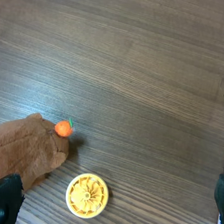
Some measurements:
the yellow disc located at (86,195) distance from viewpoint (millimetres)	243
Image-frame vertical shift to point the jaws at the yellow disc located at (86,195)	down
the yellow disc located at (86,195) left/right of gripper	left
